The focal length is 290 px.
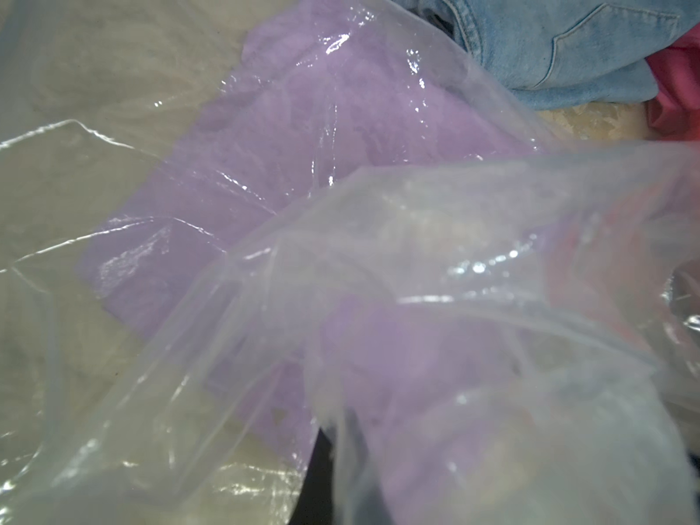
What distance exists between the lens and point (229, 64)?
0.223 metres

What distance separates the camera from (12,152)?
18.3 centimetres

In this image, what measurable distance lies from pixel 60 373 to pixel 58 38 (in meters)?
0.221

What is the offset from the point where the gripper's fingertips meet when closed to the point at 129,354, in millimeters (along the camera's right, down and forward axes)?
(-122, -1, 67)

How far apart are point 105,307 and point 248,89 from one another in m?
0.169

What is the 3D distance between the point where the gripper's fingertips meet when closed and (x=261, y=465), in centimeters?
10.9

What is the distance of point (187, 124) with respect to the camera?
0.679 feet

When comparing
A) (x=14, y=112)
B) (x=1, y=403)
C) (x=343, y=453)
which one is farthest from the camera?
(x=14, y=112)

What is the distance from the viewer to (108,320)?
16.7 cm

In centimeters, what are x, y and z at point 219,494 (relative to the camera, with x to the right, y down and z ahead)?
(-7.2, 12.1, 16.4)

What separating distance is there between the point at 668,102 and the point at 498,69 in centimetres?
22.6

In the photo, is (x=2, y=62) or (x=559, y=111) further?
(x=559, y=111)

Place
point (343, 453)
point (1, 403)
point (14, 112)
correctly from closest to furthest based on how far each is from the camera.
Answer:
point (343, 453)
point (1, 403)
point (14, 112)

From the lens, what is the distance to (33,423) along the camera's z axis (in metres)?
0.151

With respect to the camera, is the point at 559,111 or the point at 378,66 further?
the point at 559,111

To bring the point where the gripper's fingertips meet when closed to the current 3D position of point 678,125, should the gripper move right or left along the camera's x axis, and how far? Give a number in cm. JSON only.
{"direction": "right", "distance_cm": 34.8}

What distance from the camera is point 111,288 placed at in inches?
6.79

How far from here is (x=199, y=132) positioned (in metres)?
0.207

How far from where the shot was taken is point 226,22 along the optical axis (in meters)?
0.231

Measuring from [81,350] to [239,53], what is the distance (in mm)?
219

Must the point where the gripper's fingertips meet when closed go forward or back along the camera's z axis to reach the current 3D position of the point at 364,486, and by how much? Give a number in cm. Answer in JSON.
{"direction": "back", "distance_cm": 2.5}

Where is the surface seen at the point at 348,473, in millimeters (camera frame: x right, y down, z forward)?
(0, 49, 74)

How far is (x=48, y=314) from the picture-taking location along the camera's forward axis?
0.167 meters

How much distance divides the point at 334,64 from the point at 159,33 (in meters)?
0.138

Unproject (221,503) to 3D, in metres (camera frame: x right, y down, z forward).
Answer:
(-0.071, 0.125, 0.163)

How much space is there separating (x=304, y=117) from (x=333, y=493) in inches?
8.01
